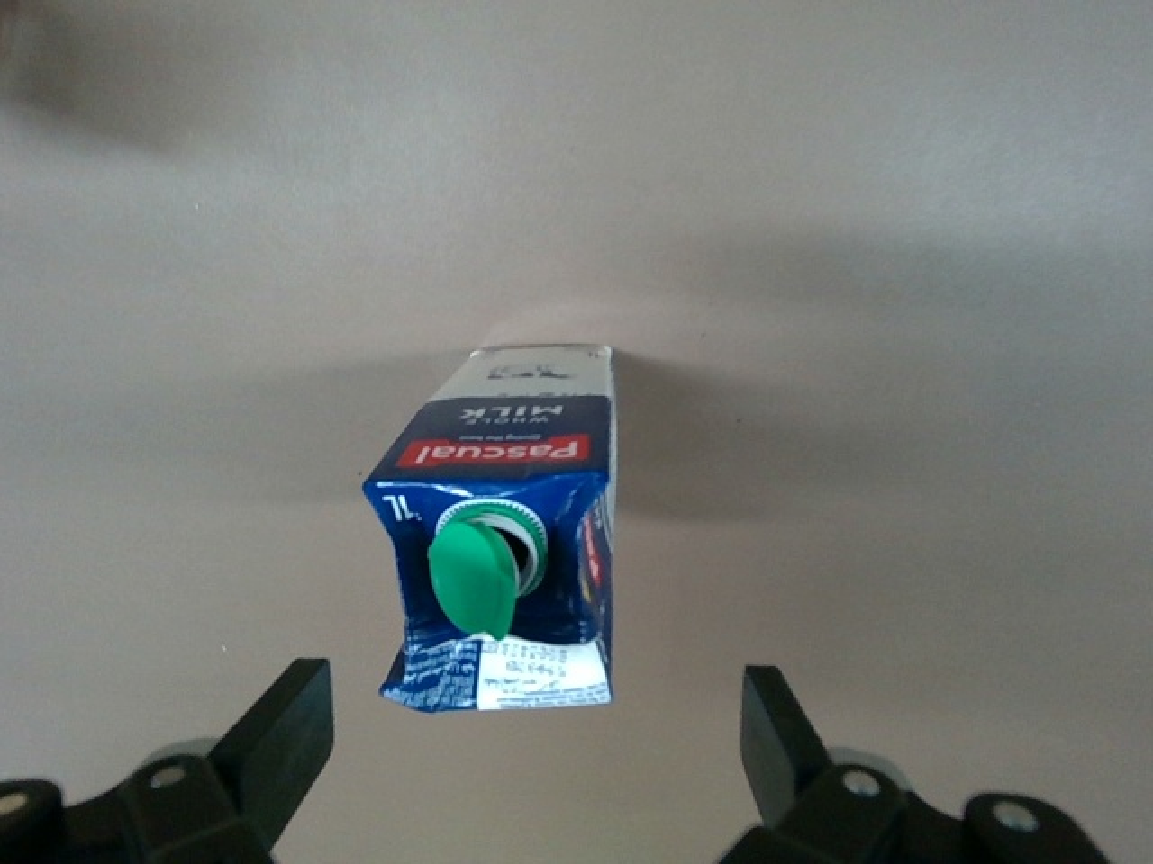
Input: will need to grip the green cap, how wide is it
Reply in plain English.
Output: The green cap is roughly 3 cm across.
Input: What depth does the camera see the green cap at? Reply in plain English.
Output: The green cap sits 18 cm from the camera.
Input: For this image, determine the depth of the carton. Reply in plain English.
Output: Relative to the camera, the carton sits at a depth of 19 cm.
